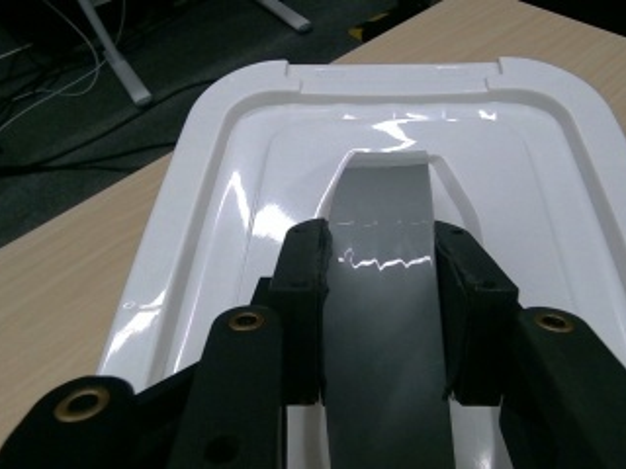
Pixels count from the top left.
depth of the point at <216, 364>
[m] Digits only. 0.063
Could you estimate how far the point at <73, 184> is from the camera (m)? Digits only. 1.447
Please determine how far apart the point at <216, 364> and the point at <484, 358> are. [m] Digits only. 0.048
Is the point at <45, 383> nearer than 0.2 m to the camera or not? no
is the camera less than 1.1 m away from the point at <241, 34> no
